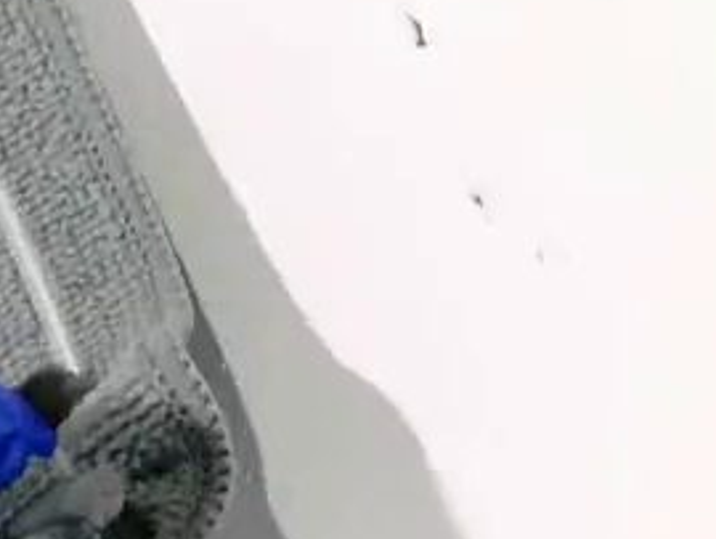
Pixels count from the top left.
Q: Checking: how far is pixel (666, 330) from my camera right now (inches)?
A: 5.3 in.
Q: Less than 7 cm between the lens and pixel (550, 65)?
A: Nope.
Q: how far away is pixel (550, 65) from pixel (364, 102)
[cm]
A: 2.0 cm.
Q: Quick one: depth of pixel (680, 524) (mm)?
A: 137 mm.
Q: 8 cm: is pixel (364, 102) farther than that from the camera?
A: Yep.
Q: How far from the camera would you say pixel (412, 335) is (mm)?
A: 140 mm.
